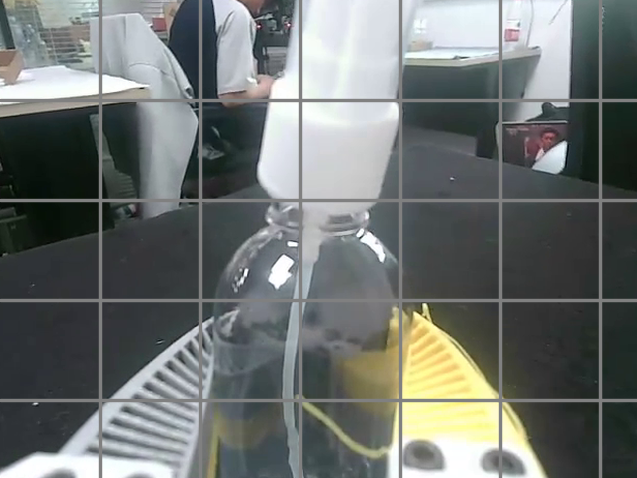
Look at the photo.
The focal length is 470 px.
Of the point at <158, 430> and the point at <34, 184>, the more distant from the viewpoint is the point at <34, 184>.
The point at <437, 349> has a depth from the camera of 10.3 cm.
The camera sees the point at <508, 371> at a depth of 21.3 cm.
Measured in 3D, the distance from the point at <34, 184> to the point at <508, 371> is 130.3 cm.
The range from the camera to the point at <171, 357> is 9.9 cm.
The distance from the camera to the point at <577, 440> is 17.9 cm.
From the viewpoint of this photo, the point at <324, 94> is 6.9 cm away.
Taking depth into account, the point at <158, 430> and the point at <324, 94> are 6.5 cm apart.
